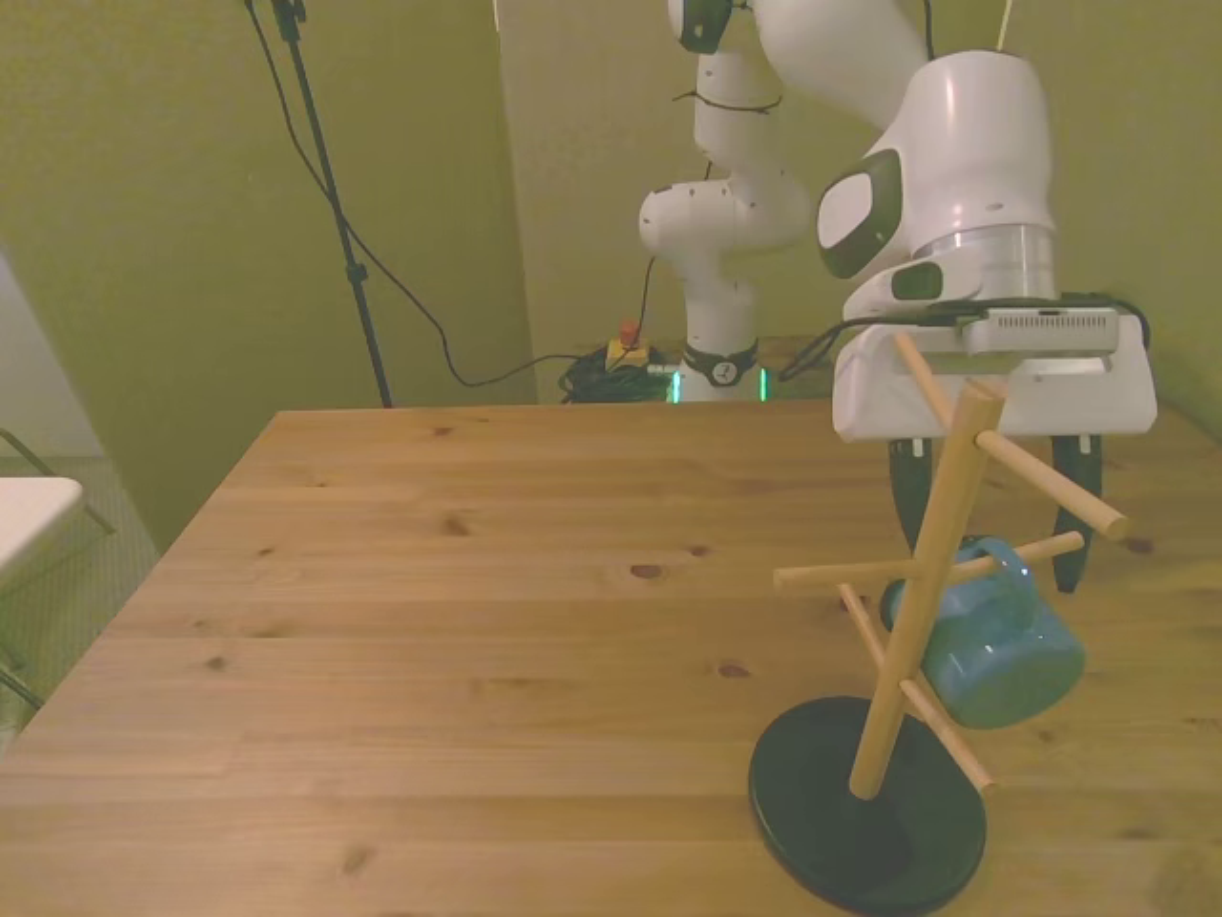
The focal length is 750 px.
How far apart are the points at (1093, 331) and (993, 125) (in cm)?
14.3
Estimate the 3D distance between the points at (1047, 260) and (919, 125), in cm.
12.3
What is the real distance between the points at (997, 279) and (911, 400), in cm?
8.6
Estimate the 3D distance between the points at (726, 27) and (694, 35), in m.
0.03
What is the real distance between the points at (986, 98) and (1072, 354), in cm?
16.8
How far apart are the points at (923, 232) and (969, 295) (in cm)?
6.1
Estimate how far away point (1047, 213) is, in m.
0.46
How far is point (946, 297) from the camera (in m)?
0.46
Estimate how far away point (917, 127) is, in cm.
49.5
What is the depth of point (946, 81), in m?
0.48
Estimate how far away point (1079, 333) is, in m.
0.47
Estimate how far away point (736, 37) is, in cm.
79.9
